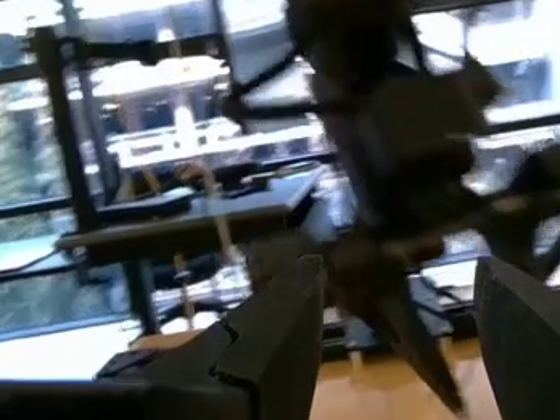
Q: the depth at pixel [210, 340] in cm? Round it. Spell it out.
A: Seven centimetres.
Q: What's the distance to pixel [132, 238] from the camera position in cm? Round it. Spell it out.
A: One hundred centimetres.
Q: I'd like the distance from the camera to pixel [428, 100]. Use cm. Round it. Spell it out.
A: Twenty-four centimetres.
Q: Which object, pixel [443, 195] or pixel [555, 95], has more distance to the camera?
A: Pixel [555, 95].
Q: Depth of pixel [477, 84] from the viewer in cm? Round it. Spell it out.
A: Twenty-three centimetres.
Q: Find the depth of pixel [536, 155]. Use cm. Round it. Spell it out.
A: Twenty-six centimetres.
